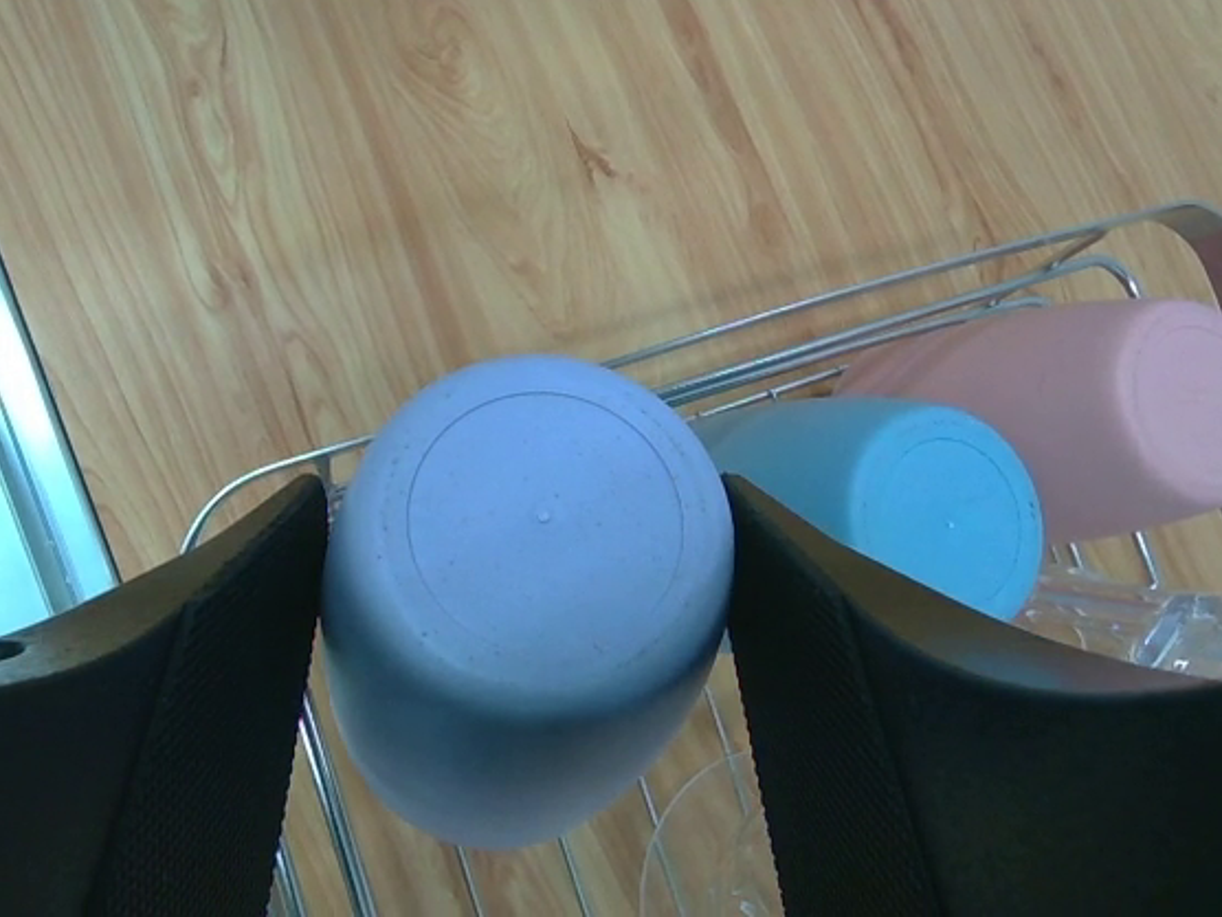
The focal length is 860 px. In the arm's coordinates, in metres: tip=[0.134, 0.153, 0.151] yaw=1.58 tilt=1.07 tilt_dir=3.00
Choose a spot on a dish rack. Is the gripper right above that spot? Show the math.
Dish rack: pixel (816, 361)
Spot straight below the gripper: (525, 501)
Error right in the image ≈ 0.153 m
Error up in the image ≈ 0.063 m
Image right, in the arm's axes = (cos(yaw), sin(yaw)) = (cos(1.58), sin(1.58)) = (-0.009, 1.000)
Image up, in the arm's axes = (-sin(yaw), cos(yaw)) = (-1.000, -0.009)
Move = error right × image right + error up × image up = 0.153 × (-0.009, 1.000) + 0.063 × (-1.000, -0.009) = (-0.064, 0.152) m
New position = tip + move = (0.134, 0.153) + (-0.064, 0.152) = (0.070, 0.305) m
Distance to move = √((-0.064)² + 0.152²) = 0.165 m
Lined up (within 0.02 m)? 0.165 ≥ 0.02, so no
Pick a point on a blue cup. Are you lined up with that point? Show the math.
Blue cup: pixel (919, 487)
Spot straight below the gripper: (525, 501)
Error right in the image ≈ 0.090 m
Error up in the image ≈ 0.004 m
Image right, in the arm's axes = (cos(yaw), sin(yaw)) = (cos(1.58), sin(1.58)) = (-0.009, 1.000)
Image up, in the arm's axes = (-sin(yaw), cos(yaw)) = (-1.000, -0.009)
Move = error right × image right + error up × image up = 0.090 × (-0.009, 1.000) + 0.004 × (-1.000, -0.009) = (-0.005, 0.090) m
New position = tip + move = (0.134, 0.153) + (-0.005, 0.090) = (0.129, 0.243) m
Distance to move = √((-0.005)² + 0.090²) = 0.090 m
Lined up (within 0.02 m)? 0.090 ≥ 0.02, so no
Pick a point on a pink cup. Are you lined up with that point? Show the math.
Pink cup: pixel (1115, 399)
Spot straight below the gripper: (525, 501)
Error right in the image ≈ 0.149 m
Error up in the image ≈ 0.027 m
Image right, in the arm's axes = (cos(yaw), sin(yaw)) = (cos(1.58), sin(1.58)) = (-0.009, 1.000)
Image up, in the arm's axes = (-sin(yaw), cos(yaw)) = (-1.000, -0.009)
Move = error right × image right + error up × image up = 0.149 × (-0.009, 1.000) + 0.027 × (-1.000, -0.009) = (-0.028, 0.149) m
New position = tip + move = (0.134, 0.153) + (-0.028, 0.149) = (0.106, 0.302) m
Distance to move = √((-0.028)² + 0.149²) = 0.152 m
Lined up (within 0.02 m)? 0.152 ≥ 0.02, so no
